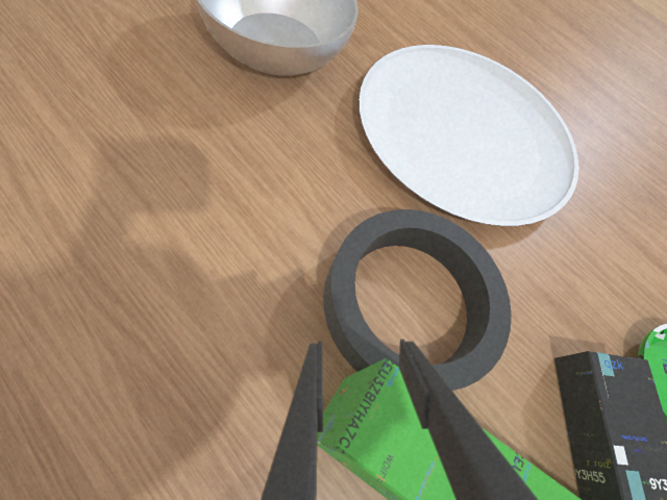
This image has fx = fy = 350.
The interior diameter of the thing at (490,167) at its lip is 17.2 cm.
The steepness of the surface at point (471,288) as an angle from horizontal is 90 degrees.
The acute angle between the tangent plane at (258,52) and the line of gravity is 9 degrees.
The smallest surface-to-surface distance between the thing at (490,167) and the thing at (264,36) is 2.5 cm.
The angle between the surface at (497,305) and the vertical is 90 degrees.
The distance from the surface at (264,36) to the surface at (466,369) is 27.7 cm.
